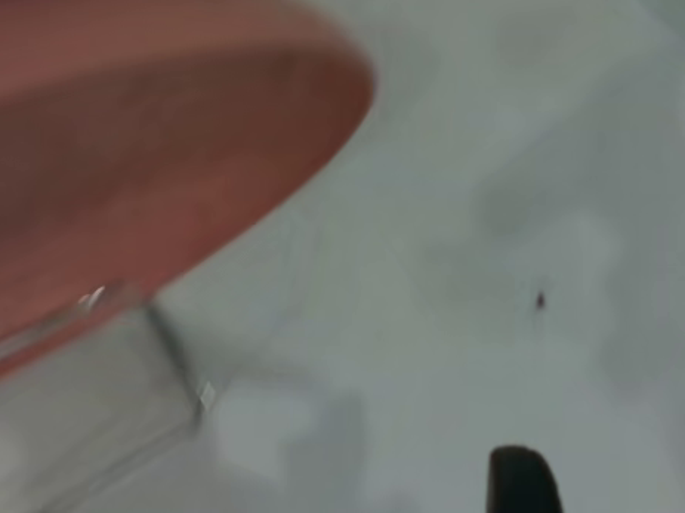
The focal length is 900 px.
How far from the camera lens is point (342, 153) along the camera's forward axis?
0.346 metres

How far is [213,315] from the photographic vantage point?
0.323 metres

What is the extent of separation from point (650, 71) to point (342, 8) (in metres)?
0.137

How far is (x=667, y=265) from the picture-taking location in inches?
14.88

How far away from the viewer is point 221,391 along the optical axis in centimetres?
32.0

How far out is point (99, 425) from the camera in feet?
1.007

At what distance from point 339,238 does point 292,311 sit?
0.033m

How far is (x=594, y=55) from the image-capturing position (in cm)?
38.3

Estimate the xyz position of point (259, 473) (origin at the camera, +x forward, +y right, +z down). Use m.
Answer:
(0.318, -0.029, 0.077)

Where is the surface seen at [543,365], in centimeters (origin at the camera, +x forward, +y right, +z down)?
(35.5, 8.0, 4.4)

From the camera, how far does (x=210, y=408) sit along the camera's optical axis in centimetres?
31.8

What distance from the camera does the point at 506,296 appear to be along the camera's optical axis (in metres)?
0.355

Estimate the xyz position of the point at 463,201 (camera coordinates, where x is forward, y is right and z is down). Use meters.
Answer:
(0.357, 0.048, -0.022)

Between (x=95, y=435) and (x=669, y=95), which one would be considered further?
(x=669, y=95)

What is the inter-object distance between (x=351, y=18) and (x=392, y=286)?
10.5 centimetres

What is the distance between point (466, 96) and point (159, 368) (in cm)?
16.0

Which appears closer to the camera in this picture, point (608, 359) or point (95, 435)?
point (95, 435)

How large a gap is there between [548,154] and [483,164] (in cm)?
3.0

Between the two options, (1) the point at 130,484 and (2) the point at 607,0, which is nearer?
(1) the point at 130,484

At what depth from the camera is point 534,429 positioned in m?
0.350

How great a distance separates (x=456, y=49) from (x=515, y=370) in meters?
0.130
